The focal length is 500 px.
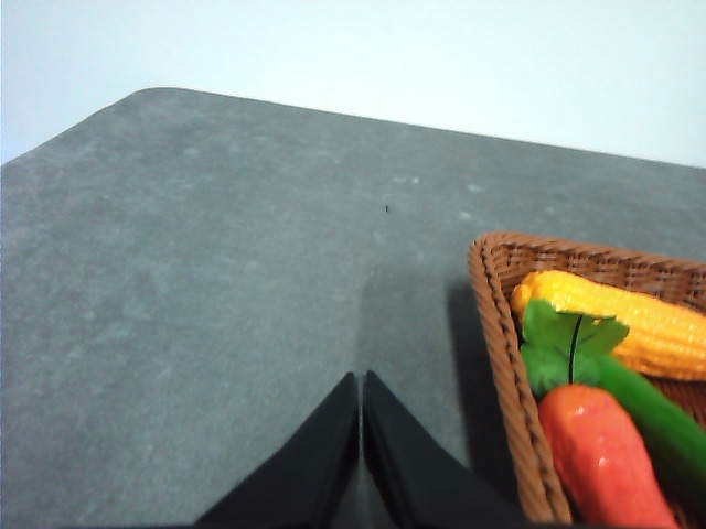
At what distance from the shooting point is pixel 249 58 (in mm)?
693

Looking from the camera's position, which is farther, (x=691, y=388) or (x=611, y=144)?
(x=611, y=144)

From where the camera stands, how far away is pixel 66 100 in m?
0.73

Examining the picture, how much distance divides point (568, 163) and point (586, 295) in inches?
17.56

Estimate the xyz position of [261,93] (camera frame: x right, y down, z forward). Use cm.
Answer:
(-15.0, -24.4, 71.7)

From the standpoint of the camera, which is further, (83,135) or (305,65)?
(305,65)

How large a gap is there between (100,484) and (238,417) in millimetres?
66

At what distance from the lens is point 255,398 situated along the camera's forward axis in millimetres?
271

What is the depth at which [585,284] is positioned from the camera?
0.30m

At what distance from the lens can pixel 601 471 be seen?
210 millimetres

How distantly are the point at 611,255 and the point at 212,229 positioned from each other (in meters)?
0.30

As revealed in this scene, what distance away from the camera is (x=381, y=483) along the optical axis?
9.1cm

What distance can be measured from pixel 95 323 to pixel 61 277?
0.06 m

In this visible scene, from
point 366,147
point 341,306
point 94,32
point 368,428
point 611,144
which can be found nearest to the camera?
point 368,428

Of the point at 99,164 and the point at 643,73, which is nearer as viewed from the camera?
the point at 99,164

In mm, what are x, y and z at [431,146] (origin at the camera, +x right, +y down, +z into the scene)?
(87, -158, 672)

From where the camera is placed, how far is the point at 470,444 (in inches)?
10.44

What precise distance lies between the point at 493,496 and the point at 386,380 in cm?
22.5

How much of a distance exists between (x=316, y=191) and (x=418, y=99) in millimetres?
296

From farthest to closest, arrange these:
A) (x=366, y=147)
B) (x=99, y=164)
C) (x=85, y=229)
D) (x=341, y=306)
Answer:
(x=366, y=147)
(x=99, y=164)
(x=85, y=229)
(x=341, y=306)

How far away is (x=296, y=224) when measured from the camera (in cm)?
43.9

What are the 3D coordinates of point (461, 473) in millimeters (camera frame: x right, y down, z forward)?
(15, 33, 80)

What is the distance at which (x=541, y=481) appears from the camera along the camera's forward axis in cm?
18.9
